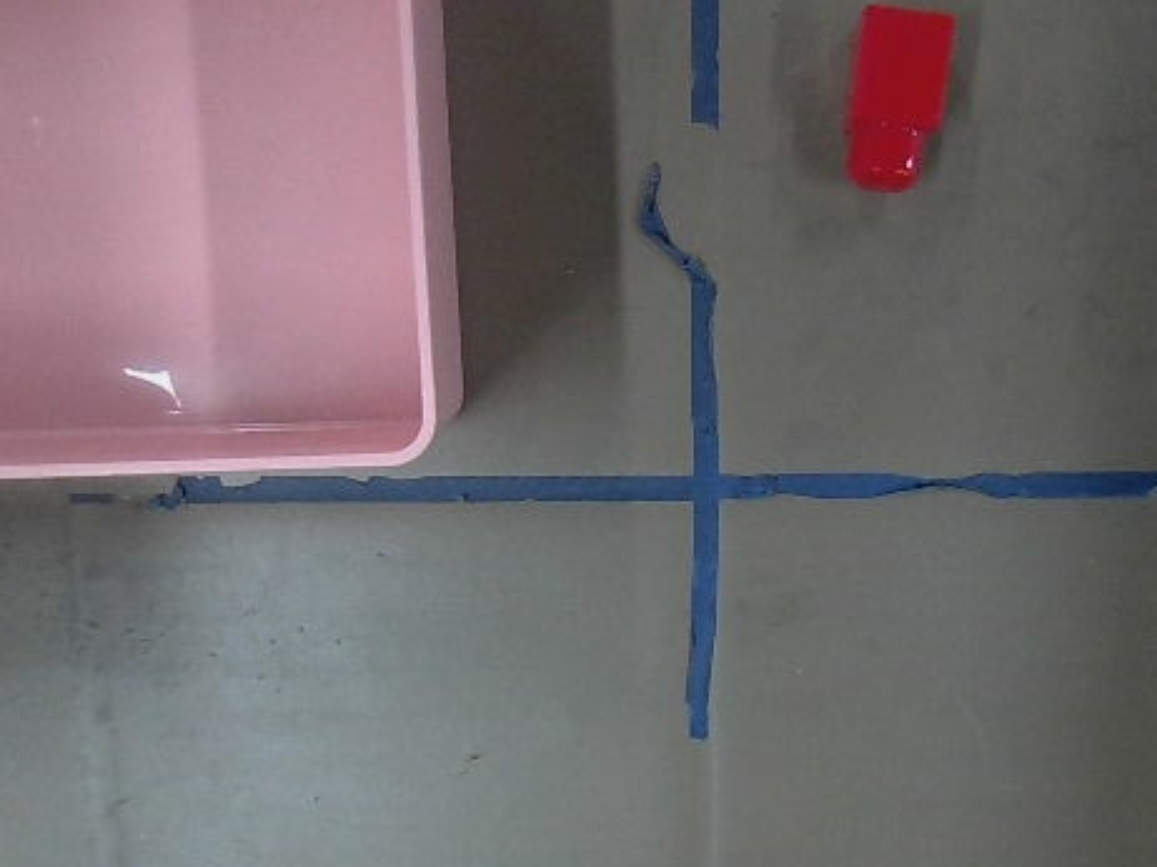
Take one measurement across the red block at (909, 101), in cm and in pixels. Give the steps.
True size ≈ 3.3 cm
Endpoints: (850, 94), (944, 106)
Apparent size = √((944 − 850)² + (106 − 94)²) = 95 px
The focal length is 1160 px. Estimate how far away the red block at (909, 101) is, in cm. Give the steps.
Depth = focal length × true size ÷ apparent size = 1160 × 3.3 ÷ 95 = 40.3 cm
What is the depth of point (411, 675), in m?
0.470
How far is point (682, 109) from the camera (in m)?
0.431
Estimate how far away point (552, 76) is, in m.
0.429
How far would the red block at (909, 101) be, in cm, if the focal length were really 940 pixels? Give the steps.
Depth = focal length × true size ÷ apparent size = 940 × 3.3 ÷ 95 = 32.7 cm
